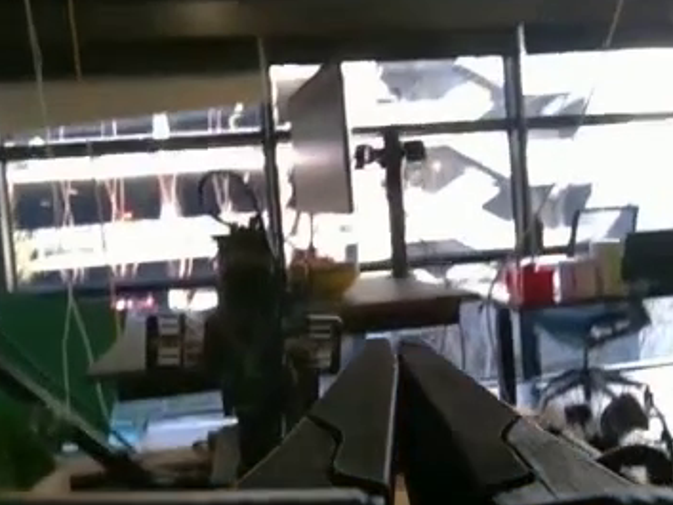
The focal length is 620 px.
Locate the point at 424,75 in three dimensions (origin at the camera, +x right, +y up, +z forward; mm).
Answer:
(517, 1043, 3620)

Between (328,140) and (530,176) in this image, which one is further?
(530,176)

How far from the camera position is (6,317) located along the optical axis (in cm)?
321.0

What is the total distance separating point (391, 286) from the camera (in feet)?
4.754

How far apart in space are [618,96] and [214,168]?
2.436m

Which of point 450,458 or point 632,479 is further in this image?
point 632,479

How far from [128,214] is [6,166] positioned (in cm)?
73.0

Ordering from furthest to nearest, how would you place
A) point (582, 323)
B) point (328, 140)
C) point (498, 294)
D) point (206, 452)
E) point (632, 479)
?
point (582, 323), point (498, 294), point (328, 140), point (206, 452), point (632, 479)

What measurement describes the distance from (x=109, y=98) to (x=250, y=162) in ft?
2.886

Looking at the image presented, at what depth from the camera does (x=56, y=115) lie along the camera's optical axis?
3.504 m

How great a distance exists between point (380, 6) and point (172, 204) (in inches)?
65.25

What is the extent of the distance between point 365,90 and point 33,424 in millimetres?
3209

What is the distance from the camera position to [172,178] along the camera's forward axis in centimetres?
359.2

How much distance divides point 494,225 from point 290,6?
5.663ft

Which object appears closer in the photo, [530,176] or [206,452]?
[206,452]

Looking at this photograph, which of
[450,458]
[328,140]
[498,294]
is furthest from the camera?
[498,294]

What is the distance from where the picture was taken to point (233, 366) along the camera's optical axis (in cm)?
55.7

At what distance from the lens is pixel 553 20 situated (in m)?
3.602

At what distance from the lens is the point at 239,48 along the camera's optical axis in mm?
3546

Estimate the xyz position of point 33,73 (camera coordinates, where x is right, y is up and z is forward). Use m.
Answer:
(-1.677, 0.992, 3.406)

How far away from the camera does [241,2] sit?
3.475 m

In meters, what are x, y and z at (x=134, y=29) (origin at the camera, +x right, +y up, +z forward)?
(-1.128, 1.246, 3.441)

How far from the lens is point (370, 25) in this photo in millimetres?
3537
